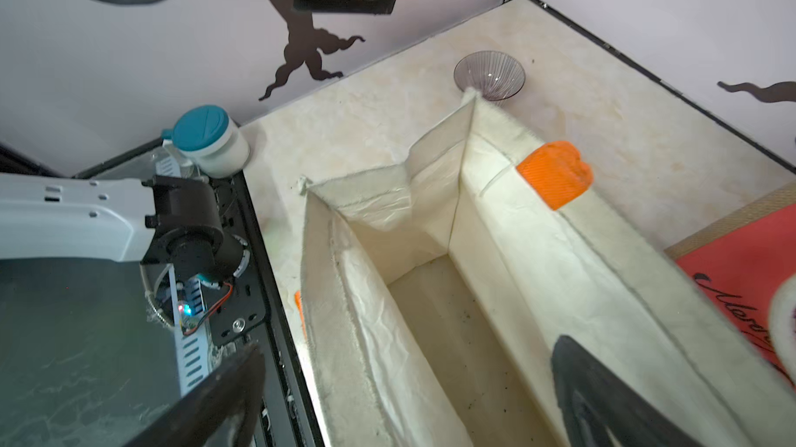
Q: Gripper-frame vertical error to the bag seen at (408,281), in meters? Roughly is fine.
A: down by 0.18m
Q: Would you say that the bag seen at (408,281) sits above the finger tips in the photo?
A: yes
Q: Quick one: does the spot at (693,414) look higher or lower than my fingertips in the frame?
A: lower
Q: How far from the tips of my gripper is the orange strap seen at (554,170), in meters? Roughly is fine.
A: about 0.15m
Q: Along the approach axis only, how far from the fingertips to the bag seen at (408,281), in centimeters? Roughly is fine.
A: about 23cm
